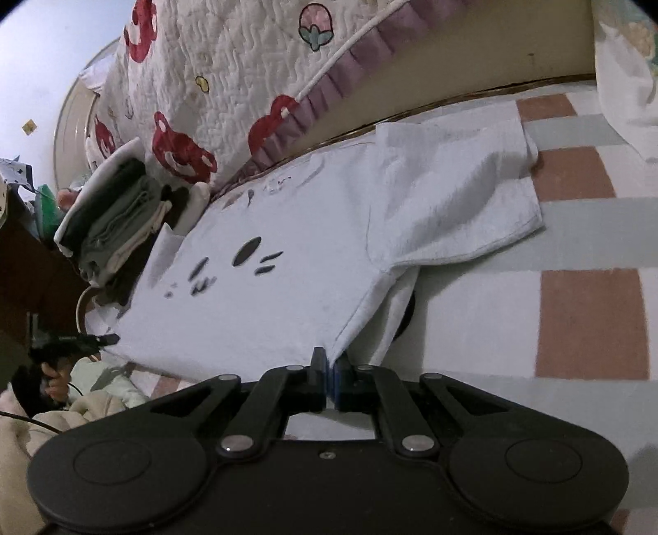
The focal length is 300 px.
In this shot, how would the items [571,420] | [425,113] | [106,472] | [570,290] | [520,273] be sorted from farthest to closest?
[425,113]
[520,273]
[570,290]
[571,420]
[106,472]

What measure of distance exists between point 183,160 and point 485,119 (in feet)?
2.435

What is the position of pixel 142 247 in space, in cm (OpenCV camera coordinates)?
(-44.7, -9.1, 65.2)

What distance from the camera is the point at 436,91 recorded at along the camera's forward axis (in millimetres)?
356

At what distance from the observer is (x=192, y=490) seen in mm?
41

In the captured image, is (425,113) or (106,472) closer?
(106,472)

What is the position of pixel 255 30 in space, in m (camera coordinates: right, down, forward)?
(-0.114, -0.415, 0.360)

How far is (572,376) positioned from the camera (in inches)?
4.38

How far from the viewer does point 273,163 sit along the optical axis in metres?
0.622

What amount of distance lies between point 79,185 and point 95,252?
77.9cm

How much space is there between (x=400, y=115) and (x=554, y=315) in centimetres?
39.5

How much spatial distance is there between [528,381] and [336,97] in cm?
47.3

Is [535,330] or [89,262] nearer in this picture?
[535,330]

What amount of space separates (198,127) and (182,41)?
22.6 centimetres

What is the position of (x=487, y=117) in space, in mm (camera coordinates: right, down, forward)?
(191, -197, 283)

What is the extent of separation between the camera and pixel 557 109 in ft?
0.715

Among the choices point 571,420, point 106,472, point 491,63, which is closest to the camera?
point 106,472

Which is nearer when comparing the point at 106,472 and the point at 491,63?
the point at 106,472

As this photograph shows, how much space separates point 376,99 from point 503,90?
0.649ft

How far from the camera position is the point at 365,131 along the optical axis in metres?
0.456

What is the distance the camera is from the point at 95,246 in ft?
1.777

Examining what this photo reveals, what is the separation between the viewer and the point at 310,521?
3.8cm

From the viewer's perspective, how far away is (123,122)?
70.1cm
